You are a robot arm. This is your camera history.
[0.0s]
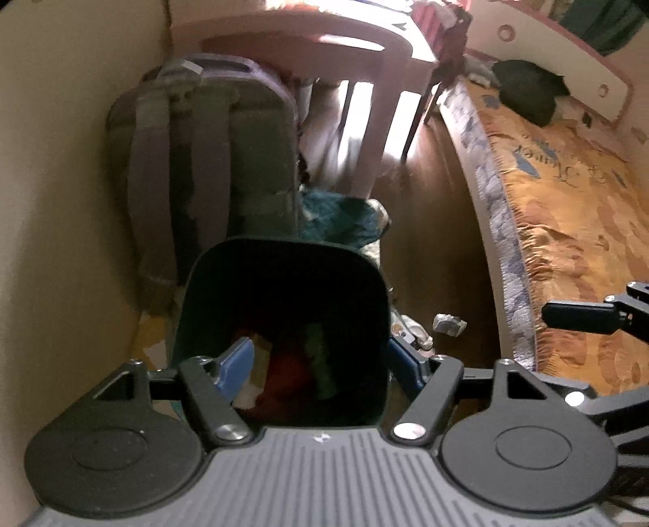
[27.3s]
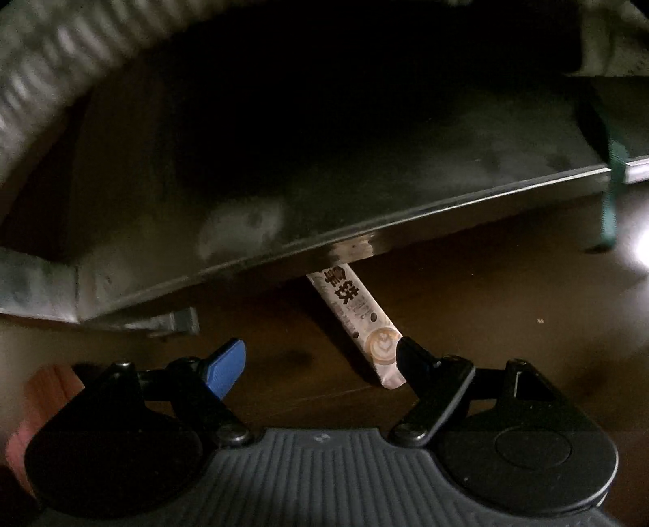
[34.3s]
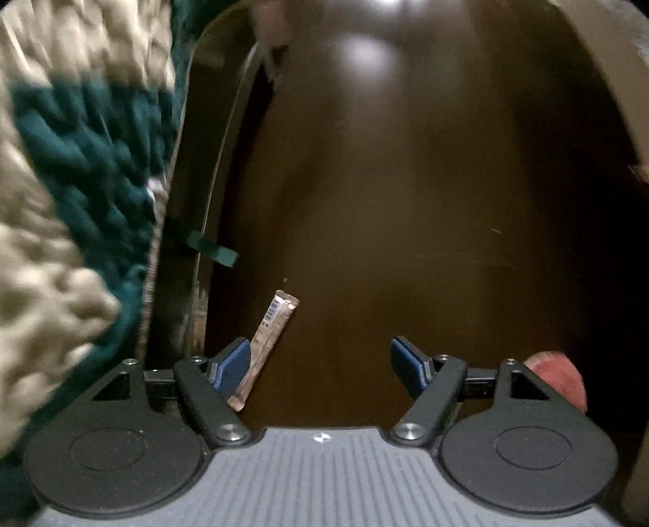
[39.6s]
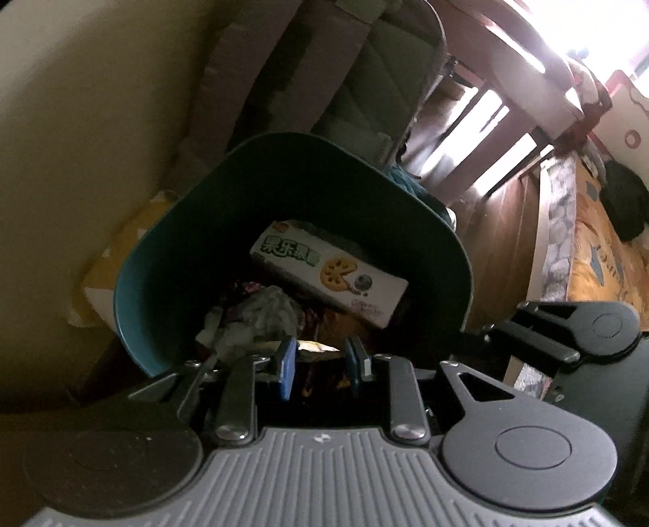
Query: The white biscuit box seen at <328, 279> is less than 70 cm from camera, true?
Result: Yes.
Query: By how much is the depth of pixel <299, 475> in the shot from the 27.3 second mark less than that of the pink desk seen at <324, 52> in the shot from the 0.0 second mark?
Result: 42.7 cm.
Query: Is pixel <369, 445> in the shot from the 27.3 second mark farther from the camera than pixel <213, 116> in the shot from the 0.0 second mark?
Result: No.
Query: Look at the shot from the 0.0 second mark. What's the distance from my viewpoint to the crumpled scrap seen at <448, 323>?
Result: ~97.4 cm.
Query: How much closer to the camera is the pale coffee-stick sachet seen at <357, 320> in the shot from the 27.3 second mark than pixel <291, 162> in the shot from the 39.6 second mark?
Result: 9.3 cm.
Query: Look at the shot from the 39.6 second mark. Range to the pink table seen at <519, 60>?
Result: ~33.8 cm.
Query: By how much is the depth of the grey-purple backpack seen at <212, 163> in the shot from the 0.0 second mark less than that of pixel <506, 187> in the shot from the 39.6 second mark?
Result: 88.2 cm.
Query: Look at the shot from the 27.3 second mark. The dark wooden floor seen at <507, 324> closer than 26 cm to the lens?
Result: Yes.
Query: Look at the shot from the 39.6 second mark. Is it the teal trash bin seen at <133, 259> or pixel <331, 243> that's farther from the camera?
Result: Pixel <331, 243>.
